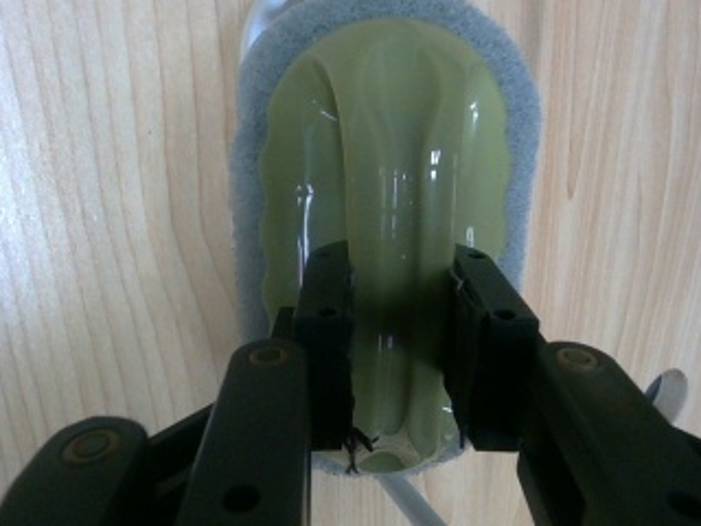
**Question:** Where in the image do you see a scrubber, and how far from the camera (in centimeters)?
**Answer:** (382, 143), 8.1 cm

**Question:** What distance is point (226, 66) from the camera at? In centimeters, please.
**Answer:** Roughly 14.5 cm.

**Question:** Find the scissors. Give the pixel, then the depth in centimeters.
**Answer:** I don't see any scissors in this image.

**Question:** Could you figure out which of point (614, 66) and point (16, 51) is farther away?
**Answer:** It's point (614, 66).

